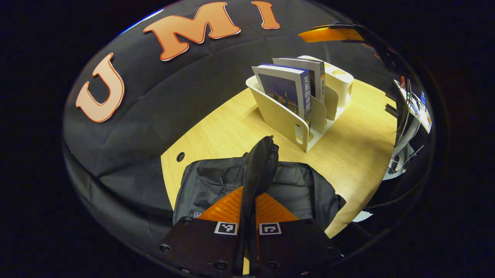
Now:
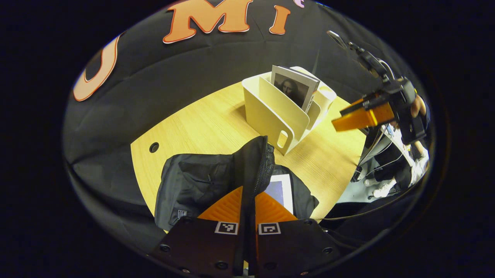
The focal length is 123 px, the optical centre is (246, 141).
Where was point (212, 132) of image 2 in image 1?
[232, 136]
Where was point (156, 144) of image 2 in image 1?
[182, 154]
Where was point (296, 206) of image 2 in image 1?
[317, 208]
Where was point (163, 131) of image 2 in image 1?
[188, 140]
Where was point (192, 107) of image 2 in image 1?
[212, 115]
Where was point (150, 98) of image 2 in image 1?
[169, 112]
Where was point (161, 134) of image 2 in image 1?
[186, 143]
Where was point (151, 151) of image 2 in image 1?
[178, 160]
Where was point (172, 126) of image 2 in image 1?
[196, 135]
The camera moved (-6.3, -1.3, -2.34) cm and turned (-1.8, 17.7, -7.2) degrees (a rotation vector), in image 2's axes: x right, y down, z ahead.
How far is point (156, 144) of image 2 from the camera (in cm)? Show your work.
In image 1: (182, 154)
Lens distortion: too large to triangulate
Estimated depth ≈ 44.1 cm
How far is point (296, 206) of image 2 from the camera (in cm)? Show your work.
In image 1: (317, 208)
Lens distortion: too large to triangulate
Estimated depth ≈ 26.8 cm
